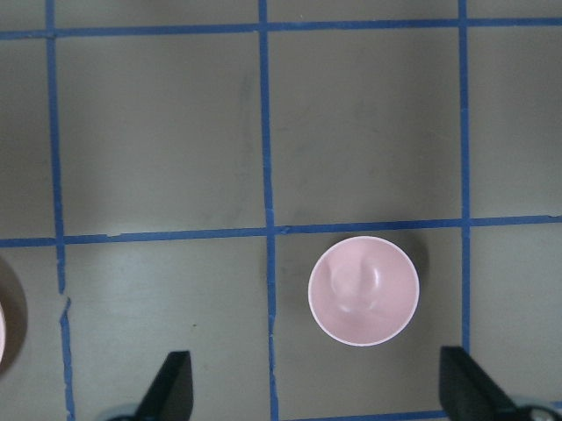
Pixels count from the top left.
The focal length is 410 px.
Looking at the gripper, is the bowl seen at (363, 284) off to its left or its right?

right

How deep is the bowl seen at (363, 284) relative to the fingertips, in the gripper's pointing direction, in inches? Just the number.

12.9

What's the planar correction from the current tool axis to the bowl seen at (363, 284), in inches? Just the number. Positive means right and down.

[3.3, 2.5]

